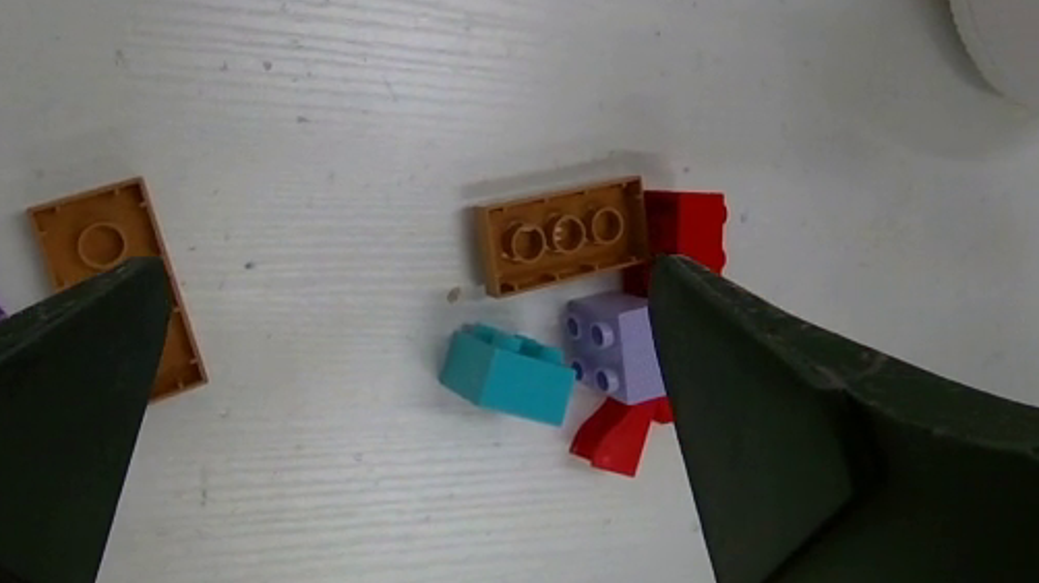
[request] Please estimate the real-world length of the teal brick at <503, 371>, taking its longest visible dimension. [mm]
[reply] 42 millimeters
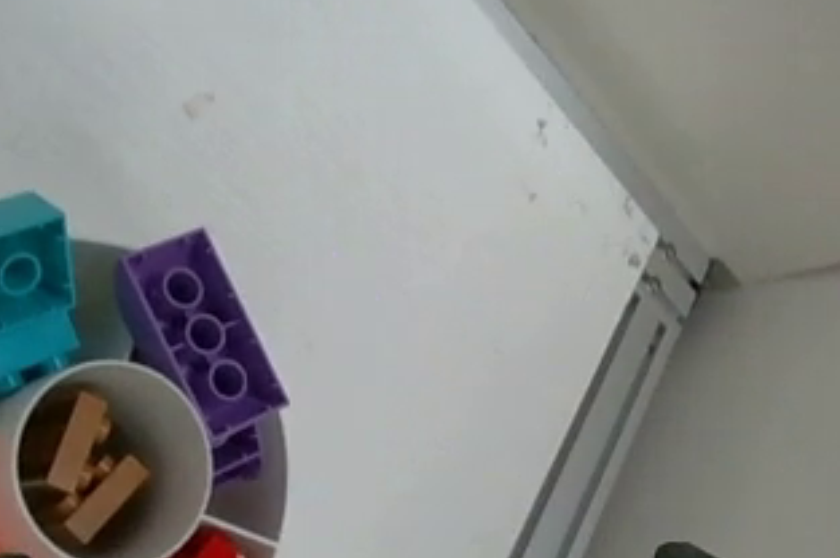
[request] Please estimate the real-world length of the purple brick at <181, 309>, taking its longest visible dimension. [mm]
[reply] 64 millimeters
